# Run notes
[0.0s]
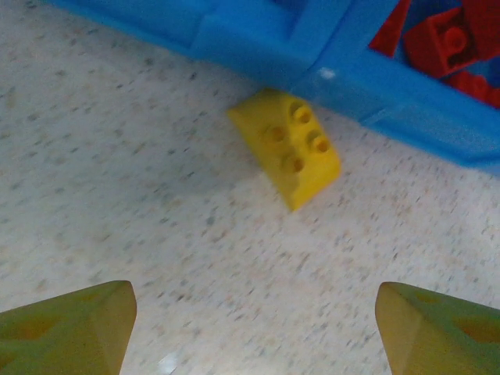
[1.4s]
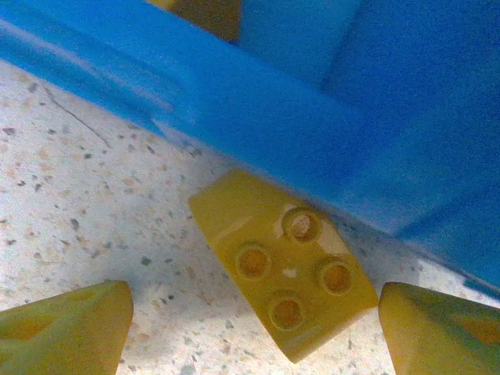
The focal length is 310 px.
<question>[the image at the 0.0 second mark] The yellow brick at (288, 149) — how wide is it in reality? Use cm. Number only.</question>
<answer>3.5</answer>
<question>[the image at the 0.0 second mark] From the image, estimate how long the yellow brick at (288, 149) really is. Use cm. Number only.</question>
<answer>5.8</answer>
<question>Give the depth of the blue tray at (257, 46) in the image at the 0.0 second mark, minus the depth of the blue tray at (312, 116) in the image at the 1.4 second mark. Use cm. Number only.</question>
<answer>6.2</answer>
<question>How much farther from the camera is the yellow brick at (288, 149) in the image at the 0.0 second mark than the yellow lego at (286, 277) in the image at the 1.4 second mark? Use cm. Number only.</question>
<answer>6.0</answer>
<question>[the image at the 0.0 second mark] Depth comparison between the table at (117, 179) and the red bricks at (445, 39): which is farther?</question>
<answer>red bricks</answer>
